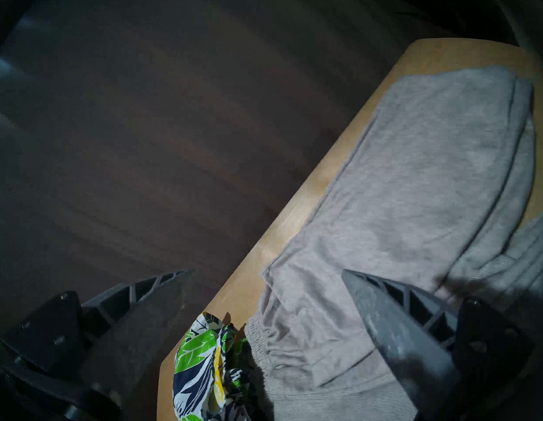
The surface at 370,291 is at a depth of 8.5 cm.
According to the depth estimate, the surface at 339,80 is 82.1 cm from the camera.
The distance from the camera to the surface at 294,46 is 72.8 cm.
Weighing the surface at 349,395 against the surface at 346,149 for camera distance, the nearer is the surface at 349,395.
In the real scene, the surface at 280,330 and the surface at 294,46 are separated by 89.3 cm, point to point.
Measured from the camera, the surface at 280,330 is 29.3 cm away.
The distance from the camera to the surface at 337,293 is 25.5 cm.
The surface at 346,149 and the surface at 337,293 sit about 25.4 cm from each other.
